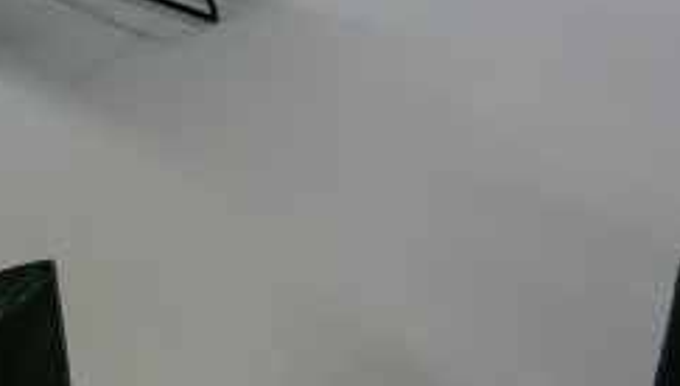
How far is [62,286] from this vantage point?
214 millimetres

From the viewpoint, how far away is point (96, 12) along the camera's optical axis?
360 millimetres

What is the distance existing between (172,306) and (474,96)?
0.14 meters

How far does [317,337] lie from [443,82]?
13.0 cm

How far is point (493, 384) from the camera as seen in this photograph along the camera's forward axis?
166 millimetres

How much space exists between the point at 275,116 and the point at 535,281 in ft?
0.43

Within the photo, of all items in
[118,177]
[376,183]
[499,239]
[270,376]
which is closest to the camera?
[270,376]

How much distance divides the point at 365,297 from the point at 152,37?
0.691 feet

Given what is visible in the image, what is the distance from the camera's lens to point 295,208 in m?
0.23

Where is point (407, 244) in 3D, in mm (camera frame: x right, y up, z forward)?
(22, -18, 205)

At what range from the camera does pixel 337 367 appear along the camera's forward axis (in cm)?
17.6

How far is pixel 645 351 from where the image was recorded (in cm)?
16.7

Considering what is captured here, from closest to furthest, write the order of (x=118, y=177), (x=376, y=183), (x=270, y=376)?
(x=270, y=376) < (x=376, y=183) < (x=118, y=177)

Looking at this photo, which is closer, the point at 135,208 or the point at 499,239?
the point at 499,239

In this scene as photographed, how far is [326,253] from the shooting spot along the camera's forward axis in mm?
207

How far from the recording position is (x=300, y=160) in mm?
242

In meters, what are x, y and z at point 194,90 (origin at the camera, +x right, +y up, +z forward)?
(-0.069, 0.048, 0.288)

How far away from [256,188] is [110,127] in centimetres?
9.0

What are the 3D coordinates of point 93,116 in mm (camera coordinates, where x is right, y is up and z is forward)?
(-117, 37, 286)

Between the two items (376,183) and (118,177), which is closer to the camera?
(376,183)

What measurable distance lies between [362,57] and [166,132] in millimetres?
95

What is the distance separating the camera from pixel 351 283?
0.646 ft

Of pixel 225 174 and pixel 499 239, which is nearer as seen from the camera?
pixel 499 239
